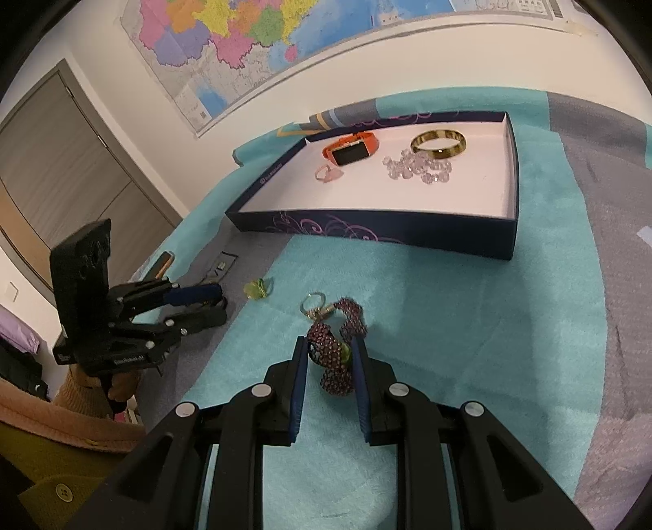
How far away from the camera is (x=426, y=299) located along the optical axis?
13.3 centimetres

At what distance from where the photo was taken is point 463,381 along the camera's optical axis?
9.7 centimetres

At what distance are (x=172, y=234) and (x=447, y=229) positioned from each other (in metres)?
0.54

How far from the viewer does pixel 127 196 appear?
98.7 cm

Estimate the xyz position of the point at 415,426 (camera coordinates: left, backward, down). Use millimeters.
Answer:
(-25, -60, 41)

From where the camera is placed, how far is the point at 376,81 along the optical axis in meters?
0.28

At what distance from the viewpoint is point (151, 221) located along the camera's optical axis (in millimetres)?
1135

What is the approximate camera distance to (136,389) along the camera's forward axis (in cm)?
20.6

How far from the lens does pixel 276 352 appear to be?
0.522ft

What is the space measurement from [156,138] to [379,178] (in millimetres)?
1086

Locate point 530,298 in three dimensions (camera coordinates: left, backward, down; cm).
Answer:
(-10.8, -10.1, 0.8)

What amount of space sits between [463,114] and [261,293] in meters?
0.28

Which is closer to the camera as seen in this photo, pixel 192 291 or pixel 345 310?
pixel 345 310

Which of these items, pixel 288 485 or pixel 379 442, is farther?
pixel 288 485

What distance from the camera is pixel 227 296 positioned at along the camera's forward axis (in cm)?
22.6

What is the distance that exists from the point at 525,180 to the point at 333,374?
207 mm
